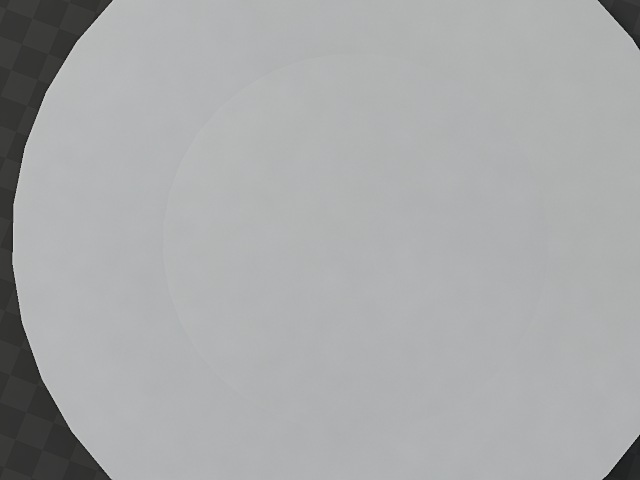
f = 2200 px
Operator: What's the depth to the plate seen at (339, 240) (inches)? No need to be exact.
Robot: 28
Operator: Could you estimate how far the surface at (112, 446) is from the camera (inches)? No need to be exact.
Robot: 27
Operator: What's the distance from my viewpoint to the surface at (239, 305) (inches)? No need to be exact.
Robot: 27
